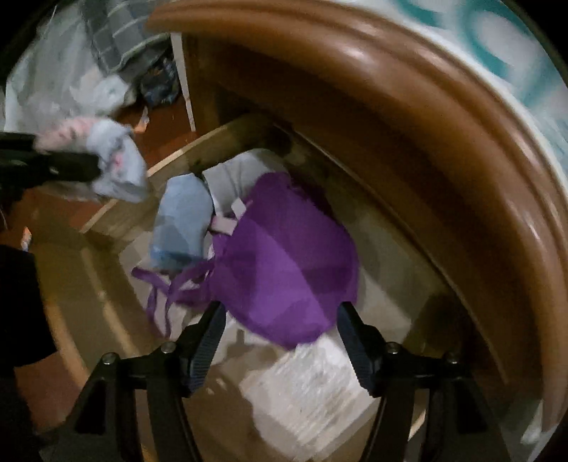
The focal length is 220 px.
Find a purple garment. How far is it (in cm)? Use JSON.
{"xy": [291, 256], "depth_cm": 17.4}
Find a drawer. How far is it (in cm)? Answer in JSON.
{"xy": [199, 149], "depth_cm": 21.1}
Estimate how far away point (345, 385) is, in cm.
19.7
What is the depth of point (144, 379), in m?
0.06
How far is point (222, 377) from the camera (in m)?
0.19
